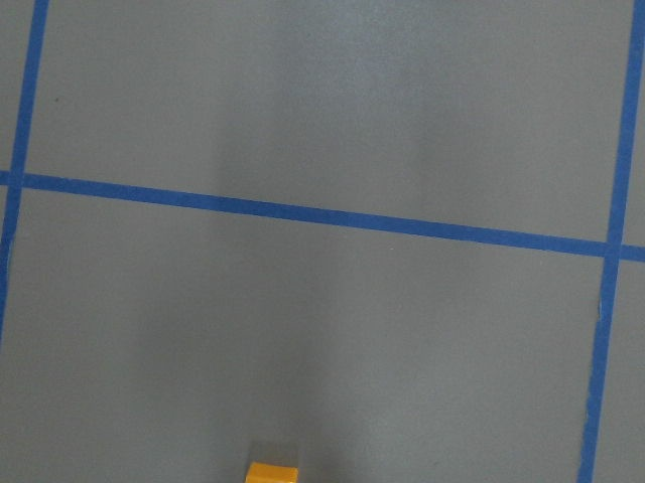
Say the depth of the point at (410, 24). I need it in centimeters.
31.1cm.
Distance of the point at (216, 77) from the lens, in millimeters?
314mm.
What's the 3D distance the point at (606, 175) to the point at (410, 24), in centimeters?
16.3cm.
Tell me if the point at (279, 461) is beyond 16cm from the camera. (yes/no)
Yes.
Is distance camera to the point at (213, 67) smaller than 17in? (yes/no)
Yes.
